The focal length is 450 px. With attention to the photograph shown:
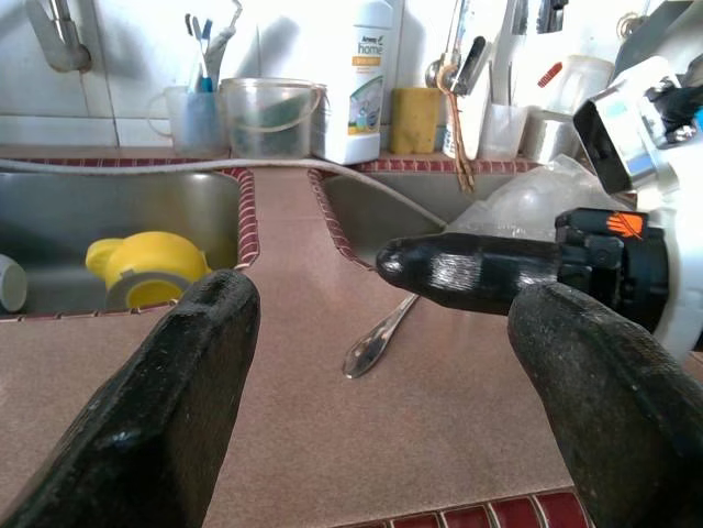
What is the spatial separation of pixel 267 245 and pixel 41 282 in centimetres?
37.1

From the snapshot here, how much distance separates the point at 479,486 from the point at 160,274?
38.8 centimetres

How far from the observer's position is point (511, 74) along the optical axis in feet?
2.187

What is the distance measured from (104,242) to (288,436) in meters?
0.376

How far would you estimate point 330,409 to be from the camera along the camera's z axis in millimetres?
205

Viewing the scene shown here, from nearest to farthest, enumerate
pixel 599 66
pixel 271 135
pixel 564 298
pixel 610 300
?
pixel 564 298 → pixel 610 300 → pixel 271 135 → pixel 599 66

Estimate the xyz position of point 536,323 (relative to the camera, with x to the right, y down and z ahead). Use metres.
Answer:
(0.039, 0.014, 0.093)

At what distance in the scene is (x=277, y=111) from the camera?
1.673 ft

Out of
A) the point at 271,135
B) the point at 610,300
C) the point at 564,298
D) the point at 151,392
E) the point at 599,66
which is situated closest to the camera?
the point at 151,392

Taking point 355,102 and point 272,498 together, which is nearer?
point 272,498

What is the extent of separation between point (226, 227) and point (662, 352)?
534mm

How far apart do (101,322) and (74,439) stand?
0.741 ft

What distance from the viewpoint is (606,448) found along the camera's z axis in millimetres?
69

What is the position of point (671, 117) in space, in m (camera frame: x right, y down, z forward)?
(0.115, -0.052, 0.159)

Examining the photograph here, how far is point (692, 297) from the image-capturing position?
15.0cm

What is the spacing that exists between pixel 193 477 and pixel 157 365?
1.8cm

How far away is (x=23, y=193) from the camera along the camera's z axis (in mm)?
515

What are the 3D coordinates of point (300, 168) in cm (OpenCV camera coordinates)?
(-6.6, -11.3, 55.0)

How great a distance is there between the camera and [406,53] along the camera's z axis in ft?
2.035

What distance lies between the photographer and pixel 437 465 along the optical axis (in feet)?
0.594

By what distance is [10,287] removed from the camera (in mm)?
483

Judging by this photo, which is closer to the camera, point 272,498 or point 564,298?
point 564,298

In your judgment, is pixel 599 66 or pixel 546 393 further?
pixel 599 66
